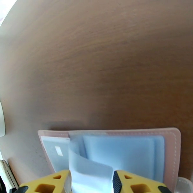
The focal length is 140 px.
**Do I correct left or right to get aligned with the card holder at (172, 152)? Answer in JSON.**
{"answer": "right"}

